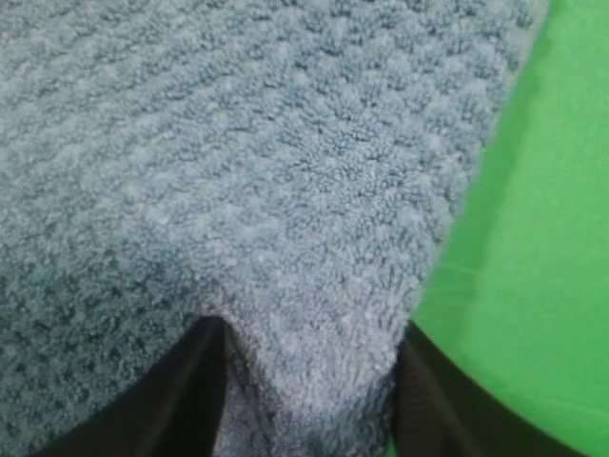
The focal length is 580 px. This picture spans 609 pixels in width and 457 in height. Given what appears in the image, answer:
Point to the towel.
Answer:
[314,352]

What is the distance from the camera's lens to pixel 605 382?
0.671ft

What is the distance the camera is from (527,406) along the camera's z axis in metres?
0.20
